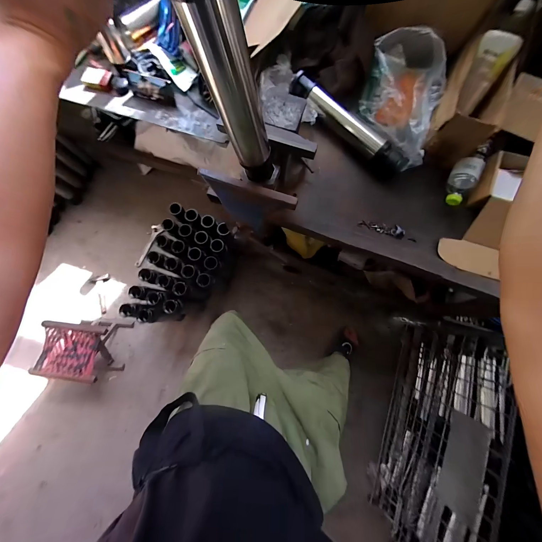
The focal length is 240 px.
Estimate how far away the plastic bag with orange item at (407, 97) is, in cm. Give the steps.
Endpoints: (440, 37), (407, 167)
Physical span ≈ 32.7 cm
Span in pixels = √((440 - 407)² + (167 - 37)²) = 134 px
Distance = focal length · physical span / span in pixels = 240 · 32.7 / 134 = 58.6 cm
